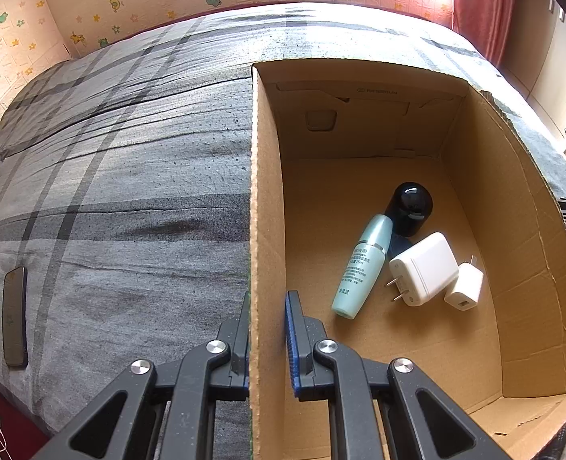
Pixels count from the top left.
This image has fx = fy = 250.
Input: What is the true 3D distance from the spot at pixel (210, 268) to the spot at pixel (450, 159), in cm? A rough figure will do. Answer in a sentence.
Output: The direct distance between the spot at pixel (210, 268) and the spot at pixel (450, 159) works out to 28 cm.
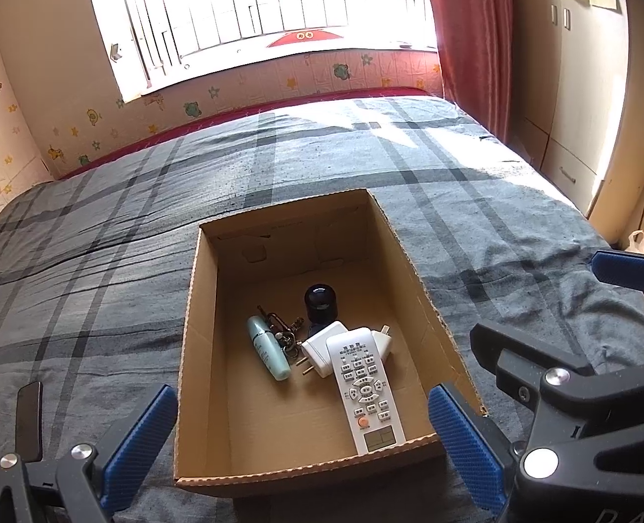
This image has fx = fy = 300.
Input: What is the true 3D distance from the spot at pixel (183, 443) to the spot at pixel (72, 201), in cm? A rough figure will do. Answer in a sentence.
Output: The direct distance between the spot at pixel (183, 443) and the spot at pixel (72, 201) works out to 106 cm.
